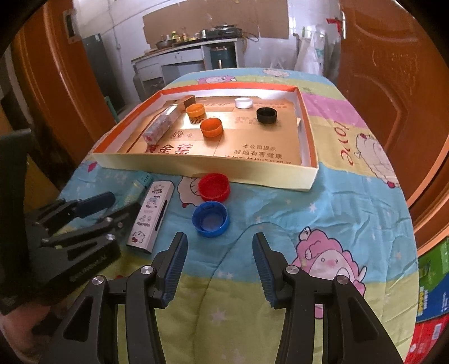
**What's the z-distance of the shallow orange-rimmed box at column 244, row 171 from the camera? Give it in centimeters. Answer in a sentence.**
The shallow orange-rimmed box at column 244, row 171 lies at roughly 16.0cm from the camera.

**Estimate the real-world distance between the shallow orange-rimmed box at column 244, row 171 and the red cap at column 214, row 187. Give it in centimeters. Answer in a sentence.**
From the shallow orange-rimmed box at column 244, row 171 to the red cap at column 214, row 187 it is 3.4cm.

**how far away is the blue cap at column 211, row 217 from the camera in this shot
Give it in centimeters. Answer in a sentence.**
The distance from the camera to the blue cap at column 211, row 217 is 15.3cm.

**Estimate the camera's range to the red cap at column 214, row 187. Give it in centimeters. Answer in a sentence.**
The red cap at column 214, row 187 is at a depth of 17.1cm.

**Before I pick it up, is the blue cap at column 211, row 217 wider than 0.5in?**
Yes

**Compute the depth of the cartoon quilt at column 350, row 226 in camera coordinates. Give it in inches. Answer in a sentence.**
In camera coordinates, the cartoon quilt at column 350, row 226 has a depth of 5.0in.

